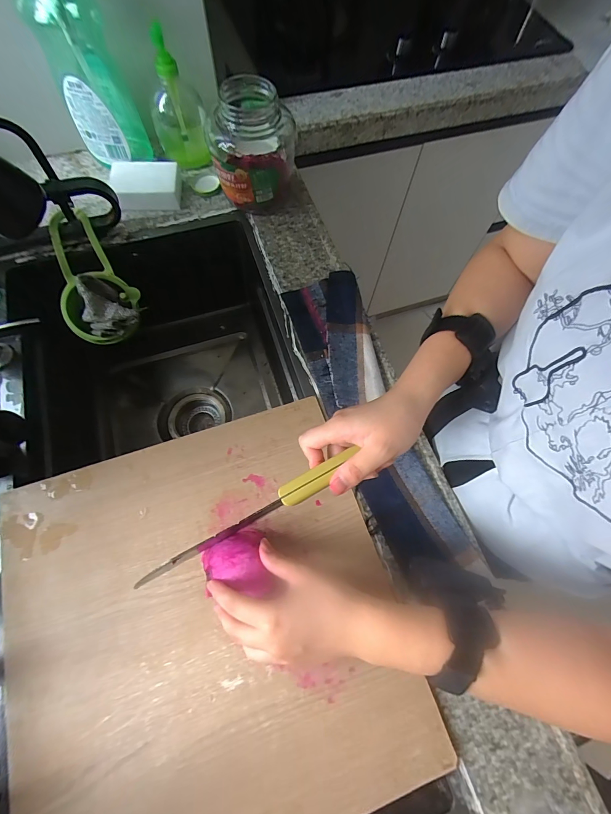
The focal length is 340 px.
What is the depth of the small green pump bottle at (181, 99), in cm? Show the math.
Edge pixels: (156, 20), (186, 172)
Real size ≈ 23.6 cm
Size in pixels = √((186 - 156)² + (172 - 20)²) = 155 px
Distance = focal length · real size / size in pixels = 340 · 23.6 / 155 = 51.8 cm
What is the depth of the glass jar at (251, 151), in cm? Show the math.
Edge pixels: (251, 74), (251, 211)
Real size ≈ 20.5 cm
Size in pixels = 211 - 74 = 137 px
Distance = focal length · real size / size in pixels = 340 · 20.5 / 137 = 50.9 cm
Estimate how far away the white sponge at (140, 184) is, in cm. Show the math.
Edge pixels: (109, 185), (181, 185)
Real size ≈ 11.7 cm
Size in pixels = 181 - 109 = 72 px
Distance = focal length · real size / size in pixels = 340 · 11.7 / 72 = 55.2 cm
